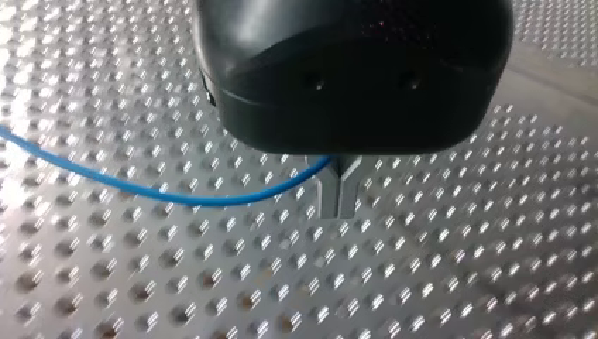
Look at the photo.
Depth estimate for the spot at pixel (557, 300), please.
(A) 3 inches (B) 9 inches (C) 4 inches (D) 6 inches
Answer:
(B) 9 inches
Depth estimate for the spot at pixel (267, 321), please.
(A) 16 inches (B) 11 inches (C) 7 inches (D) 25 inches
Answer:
(C) 7 inches
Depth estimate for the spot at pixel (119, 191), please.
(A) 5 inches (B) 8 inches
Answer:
(B) 8 inches
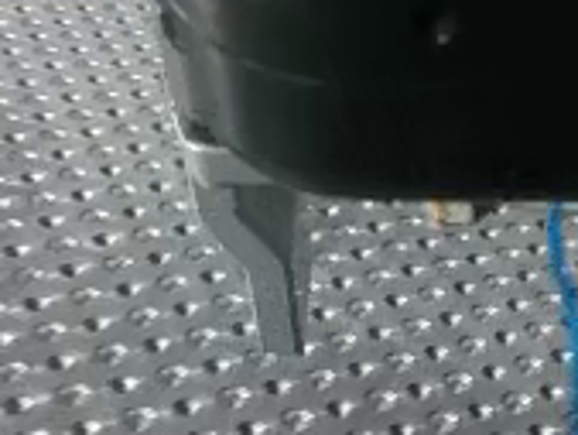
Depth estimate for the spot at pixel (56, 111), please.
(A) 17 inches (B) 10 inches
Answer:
(A) 17 inches
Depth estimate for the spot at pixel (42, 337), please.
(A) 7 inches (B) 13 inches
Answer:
(B) 13 inches
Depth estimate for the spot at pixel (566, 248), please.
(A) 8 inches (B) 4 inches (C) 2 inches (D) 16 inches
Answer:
(D) 16 inches
